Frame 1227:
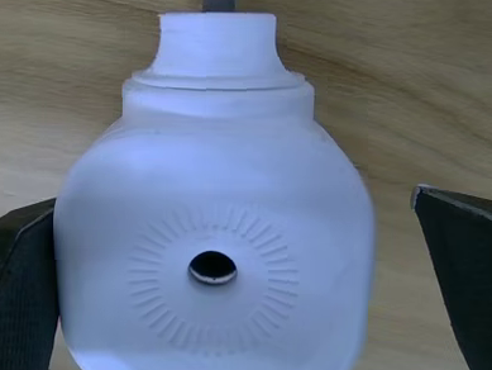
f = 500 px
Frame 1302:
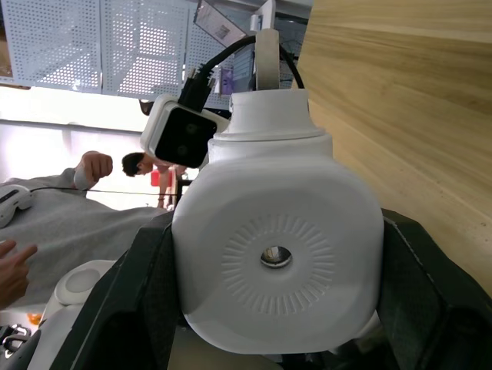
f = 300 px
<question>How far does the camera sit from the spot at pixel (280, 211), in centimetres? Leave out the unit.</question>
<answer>7.6</answer>
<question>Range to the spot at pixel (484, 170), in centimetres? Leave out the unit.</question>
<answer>27.4</answer>
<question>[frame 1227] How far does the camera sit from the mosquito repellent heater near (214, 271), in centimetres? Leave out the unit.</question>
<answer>8.7</answer>
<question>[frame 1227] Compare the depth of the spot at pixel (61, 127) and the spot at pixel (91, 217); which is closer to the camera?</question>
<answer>spot at pixel (91, 217)</answer>
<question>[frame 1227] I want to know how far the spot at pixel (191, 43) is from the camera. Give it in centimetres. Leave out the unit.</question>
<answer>7.9</answer>
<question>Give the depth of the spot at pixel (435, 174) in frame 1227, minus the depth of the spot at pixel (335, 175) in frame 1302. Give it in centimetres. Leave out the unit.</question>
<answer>4.8</answer>
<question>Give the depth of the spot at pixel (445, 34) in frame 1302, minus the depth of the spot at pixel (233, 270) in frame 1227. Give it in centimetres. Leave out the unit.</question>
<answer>23.9</answer>
